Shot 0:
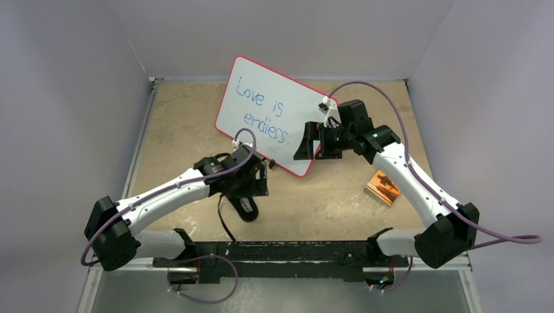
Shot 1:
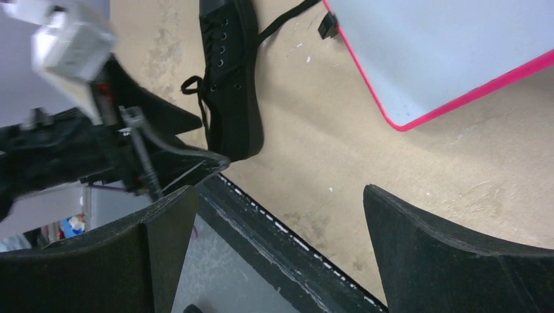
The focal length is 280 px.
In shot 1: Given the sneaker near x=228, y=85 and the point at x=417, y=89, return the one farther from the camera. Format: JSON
{"estimate": "sneaker near x=228, y=85"}

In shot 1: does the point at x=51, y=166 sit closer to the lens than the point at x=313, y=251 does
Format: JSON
{"estimate": true}

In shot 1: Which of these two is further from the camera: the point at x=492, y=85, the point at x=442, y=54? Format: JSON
{"estimate": "point at x=442, y=54"}

